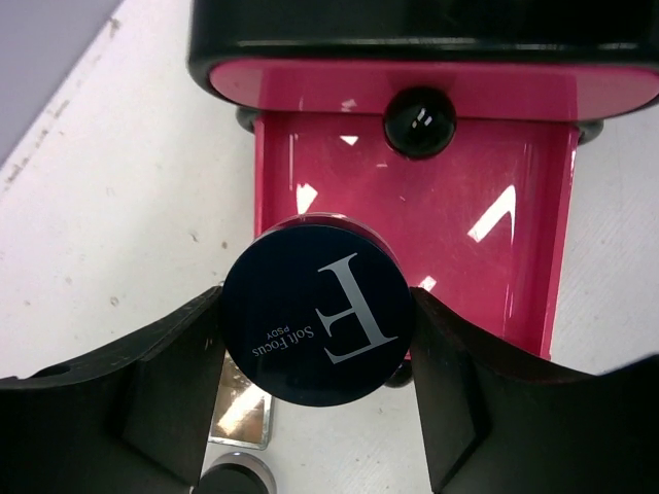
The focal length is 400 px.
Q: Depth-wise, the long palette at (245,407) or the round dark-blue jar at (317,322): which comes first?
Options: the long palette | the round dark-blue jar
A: the round dark-blue jar
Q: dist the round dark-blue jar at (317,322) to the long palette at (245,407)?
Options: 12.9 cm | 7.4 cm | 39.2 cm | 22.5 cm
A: 22.5 cm
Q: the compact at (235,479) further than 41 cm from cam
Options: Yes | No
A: No
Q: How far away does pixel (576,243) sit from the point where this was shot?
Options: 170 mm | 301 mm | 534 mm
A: 301 mm
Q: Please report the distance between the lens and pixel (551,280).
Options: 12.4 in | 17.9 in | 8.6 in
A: 8.6 in
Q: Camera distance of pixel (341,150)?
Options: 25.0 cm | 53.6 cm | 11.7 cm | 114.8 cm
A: 25.0 cm
